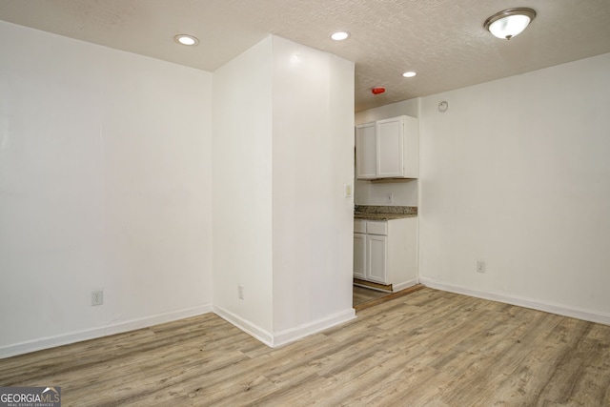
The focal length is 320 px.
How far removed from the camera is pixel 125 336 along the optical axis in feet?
9.18

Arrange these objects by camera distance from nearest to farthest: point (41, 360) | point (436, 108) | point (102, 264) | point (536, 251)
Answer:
1. point (41, 360)
2. point (102, 264)
3. point (536, 251)
4. point (436, 108)

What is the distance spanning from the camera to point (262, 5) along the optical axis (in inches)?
85.9

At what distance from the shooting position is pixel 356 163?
4.66 m

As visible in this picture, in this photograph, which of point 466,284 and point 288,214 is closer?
point 288,214

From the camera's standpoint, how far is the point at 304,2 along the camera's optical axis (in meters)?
2.16

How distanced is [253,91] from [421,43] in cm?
151

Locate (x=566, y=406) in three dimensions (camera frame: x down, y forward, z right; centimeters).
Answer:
(117, 187, 151)

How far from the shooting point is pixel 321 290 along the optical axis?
298cm

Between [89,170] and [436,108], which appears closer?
[89,170]

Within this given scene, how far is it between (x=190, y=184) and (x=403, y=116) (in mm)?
2758

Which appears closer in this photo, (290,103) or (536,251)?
(290,103)

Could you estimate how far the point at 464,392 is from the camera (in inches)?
78.9

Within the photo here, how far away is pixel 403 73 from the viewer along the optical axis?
3.51 m

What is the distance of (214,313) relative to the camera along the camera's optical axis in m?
3.40

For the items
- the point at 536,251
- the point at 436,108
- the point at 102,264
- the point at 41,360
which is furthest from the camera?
the point at 436,108

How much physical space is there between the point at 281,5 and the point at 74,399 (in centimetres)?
279

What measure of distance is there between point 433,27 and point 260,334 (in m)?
2.83

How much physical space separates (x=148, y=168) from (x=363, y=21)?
2.26m

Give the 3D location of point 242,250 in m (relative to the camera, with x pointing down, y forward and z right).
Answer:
(0.43, 3.00, -0.58)

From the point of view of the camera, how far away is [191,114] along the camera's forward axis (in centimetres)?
331

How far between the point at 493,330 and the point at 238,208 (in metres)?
2.57

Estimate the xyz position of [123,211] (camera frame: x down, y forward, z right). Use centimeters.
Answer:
(7, 292, -164)
